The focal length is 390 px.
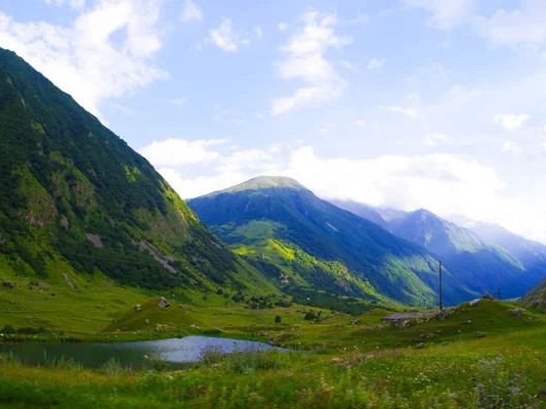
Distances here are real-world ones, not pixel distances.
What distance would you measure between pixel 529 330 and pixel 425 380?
4429cm

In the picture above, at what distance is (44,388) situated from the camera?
1705cm

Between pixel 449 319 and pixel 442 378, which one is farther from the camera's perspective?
pixel 449 319

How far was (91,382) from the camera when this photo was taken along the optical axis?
1930 centimetres

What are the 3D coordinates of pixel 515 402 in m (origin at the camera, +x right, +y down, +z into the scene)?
(8.76, 7.15, 14.16)

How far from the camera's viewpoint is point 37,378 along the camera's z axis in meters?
18.9

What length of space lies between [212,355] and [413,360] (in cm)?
1790

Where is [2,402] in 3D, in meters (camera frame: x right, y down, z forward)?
(-11.37, 8.33, 16.24)

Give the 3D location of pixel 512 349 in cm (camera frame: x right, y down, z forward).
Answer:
(2293, 1386, 3756)

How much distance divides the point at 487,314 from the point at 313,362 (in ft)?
156

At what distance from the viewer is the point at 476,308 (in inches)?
2692

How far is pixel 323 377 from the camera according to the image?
18.4 meters

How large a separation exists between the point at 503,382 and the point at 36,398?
64.7ft

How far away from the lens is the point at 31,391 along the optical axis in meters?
16.8

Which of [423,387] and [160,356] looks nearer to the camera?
[423,387]

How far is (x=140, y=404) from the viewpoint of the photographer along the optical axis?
51.4 feet

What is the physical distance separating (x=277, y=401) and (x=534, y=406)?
8.76 metres

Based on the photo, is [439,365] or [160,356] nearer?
[439,365]

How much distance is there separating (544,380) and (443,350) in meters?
24.2

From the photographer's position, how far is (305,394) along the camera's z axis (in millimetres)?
15315

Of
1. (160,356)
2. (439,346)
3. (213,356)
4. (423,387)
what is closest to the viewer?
(423,387)

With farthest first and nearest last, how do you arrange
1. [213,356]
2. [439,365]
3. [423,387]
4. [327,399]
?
[213,356] → [439,365] → [423,387] → [327,399]

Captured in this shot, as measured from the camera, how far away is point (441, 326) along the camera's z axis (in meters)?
65.0
